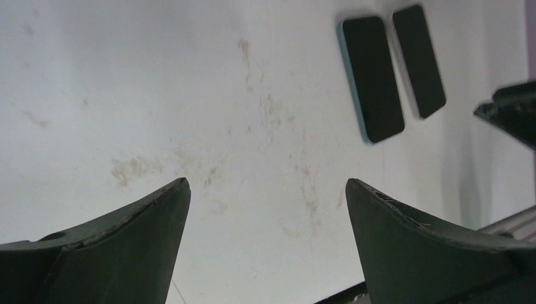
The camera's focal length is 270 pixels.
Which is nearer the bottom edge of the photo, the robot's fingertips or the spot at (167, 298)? the spot at (167, 298)
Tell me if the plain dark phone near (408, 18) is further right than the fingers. yes
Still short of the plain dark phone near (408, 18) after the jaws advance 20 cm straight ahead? yes
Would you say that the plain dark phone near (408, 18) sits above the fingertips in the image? yes
